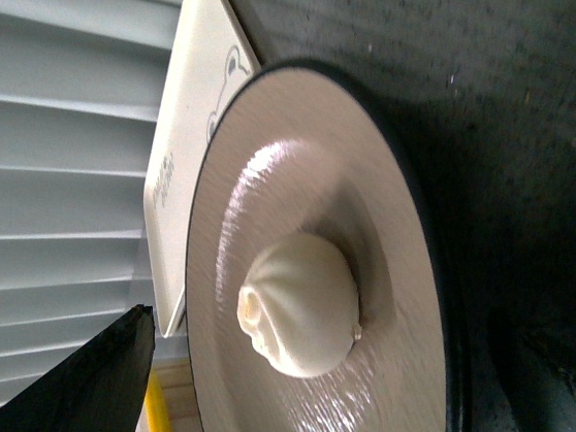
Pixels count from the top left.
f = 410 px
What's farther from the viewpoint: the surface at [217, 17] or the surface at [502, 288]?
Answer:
the surface at [217, 17]
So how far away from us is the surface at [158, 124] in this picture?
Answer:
56.0 cm
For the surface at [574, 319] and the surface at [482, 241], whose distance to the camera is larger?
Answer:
the surface at [482, 241]
